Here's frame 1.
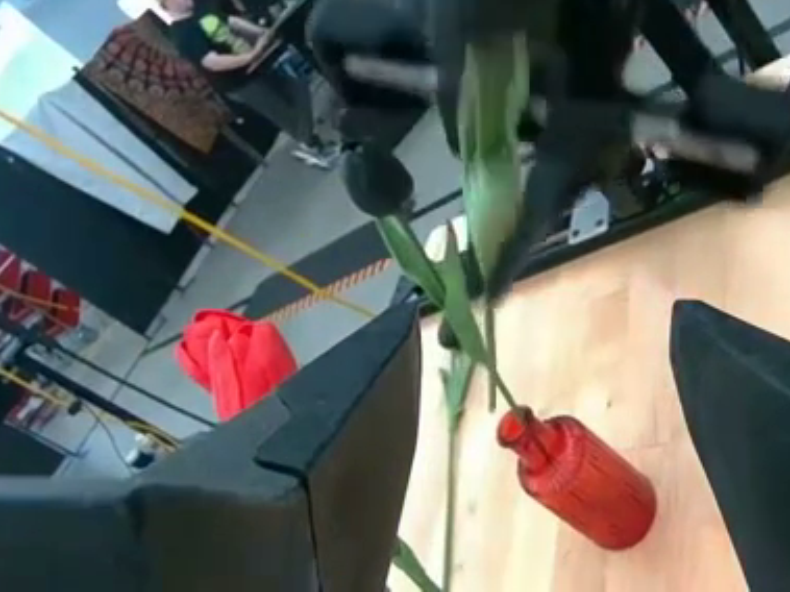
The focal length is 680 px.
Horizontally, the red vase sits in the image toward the right.
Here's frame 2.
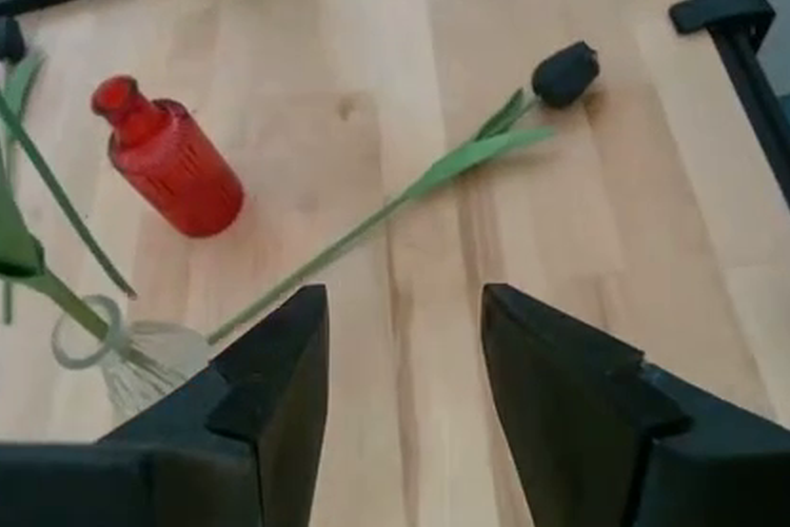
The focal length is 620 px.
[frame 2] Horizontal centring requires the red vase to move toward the right.
